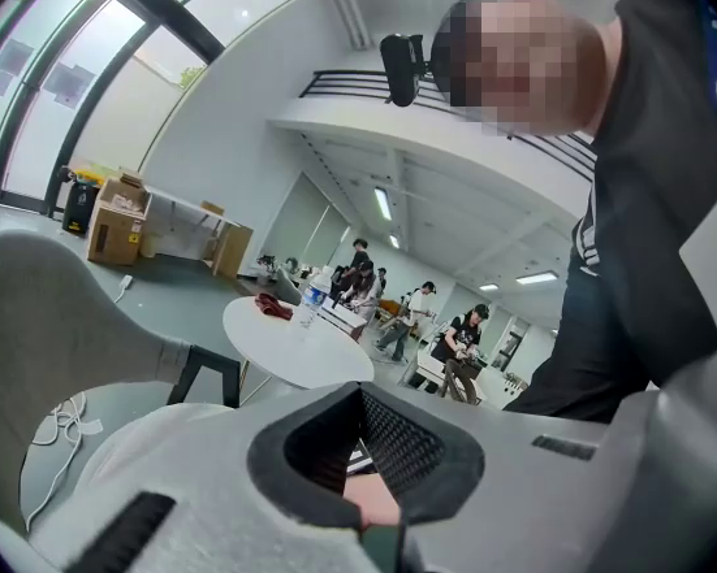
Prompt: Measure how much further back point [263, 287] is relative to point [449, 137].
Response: approximately 2.08 metres

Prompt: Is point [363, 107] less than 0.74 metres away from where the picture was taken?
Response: nope

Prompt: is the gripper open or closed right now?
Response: it's open

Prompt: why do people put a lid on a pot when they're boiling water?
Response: the lid keeps the heat in, so the water boils faster.

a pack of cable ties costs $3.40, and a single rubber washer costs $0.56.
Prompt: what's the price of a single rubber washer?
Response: a single rubber washer costs $0.56.

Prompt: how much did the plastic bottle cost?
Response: i can't tell what the bottle cost from a photo.

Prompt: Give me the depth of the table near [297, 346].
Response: approximately 0.50 metres

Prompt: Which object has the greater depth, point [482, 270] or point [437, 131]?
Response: point [482, 270]

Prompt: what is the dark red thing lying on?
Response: it's lying on the round white table.

